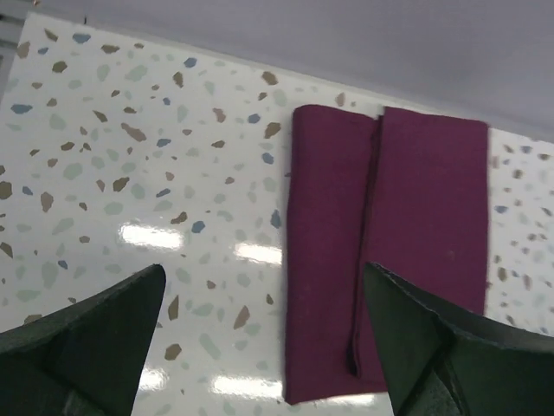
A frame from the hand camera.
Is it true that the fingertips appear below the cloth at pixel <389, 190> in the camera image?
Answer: yes
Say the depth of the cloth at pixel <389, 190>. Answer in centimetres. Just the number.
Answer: 39.0
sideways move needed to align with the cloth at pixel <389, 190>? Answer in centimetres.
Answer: right 13.4
